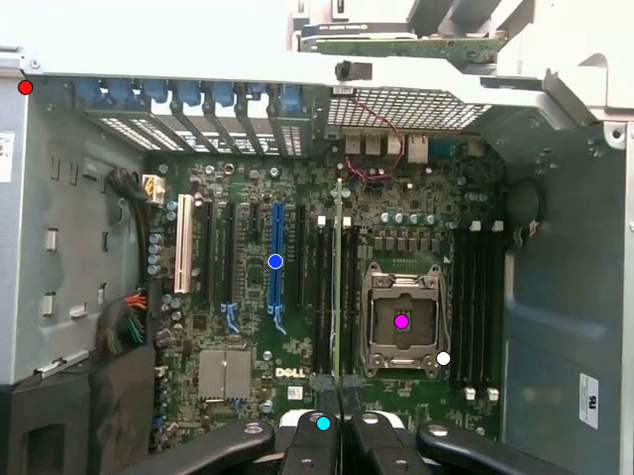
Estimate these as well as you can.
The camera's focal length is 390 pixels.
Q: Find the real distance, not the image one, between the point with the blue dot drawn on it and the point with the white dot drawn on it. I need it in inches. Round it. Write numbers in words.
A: Seven inches
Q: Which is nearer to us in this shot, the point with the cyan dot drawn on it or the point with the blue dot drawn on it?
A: The point with the cyan dot drawn on it
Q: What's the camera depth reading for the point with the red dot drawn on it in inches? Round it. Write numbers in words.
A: Eight inches
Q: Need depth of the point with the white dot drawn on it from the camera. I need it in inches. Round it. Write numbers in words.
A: Fourteen inches
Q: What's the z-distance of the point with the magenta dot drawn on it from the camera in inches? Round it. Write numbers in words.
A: Fourteen inches
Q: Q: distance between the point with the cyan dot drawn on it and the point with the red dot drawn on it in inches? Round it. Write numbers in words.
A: Nine inches
